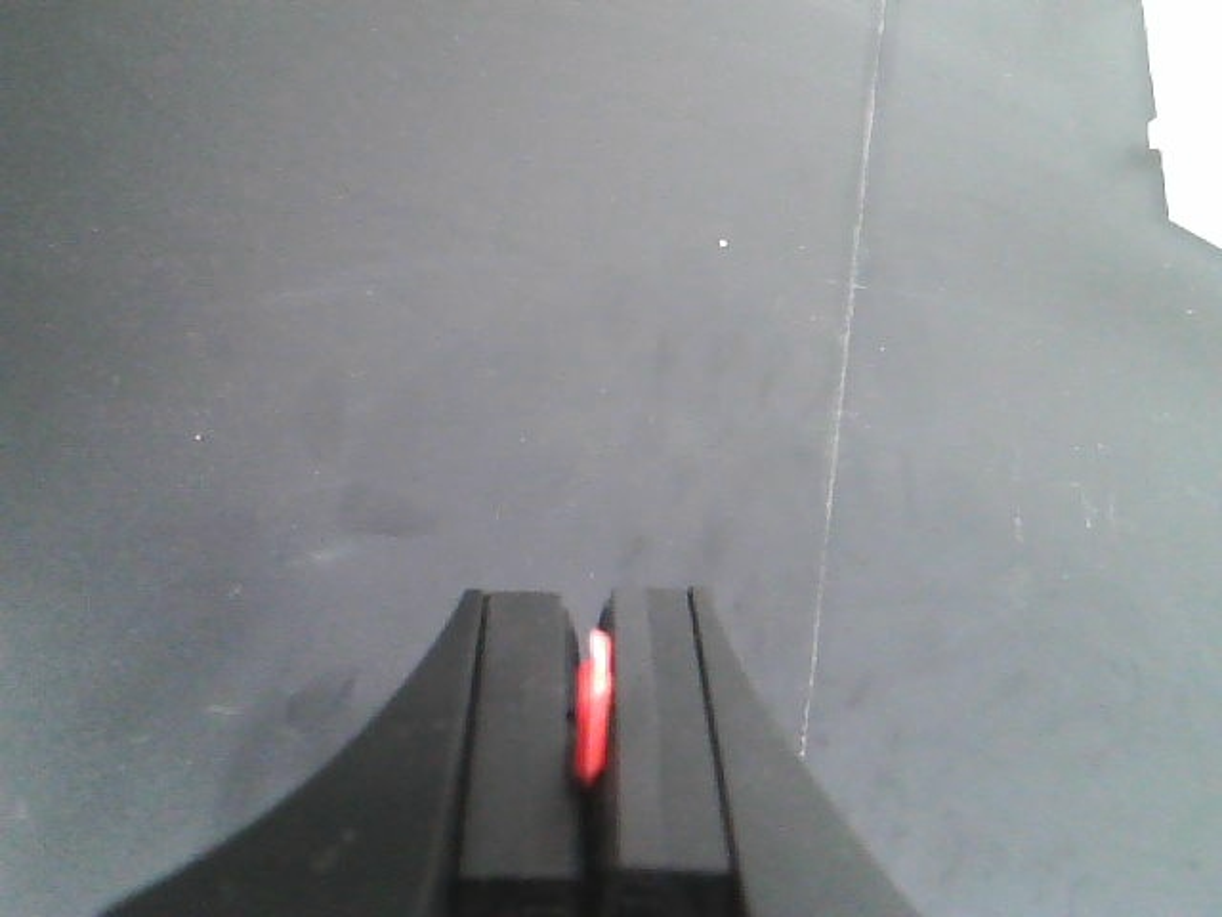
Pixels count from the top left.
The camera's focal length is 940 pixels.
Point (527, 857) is 0.140 meters above the table.
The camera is 0.215 meters above the table.
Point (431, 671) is 0.120 meters above the table.
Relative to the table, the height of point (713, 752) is 0.138 meters.
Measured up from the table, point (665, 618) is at 0.124 meters.
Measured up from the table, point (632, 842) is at 0.144 meters.
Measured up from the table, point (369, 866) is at 0.144 meters.
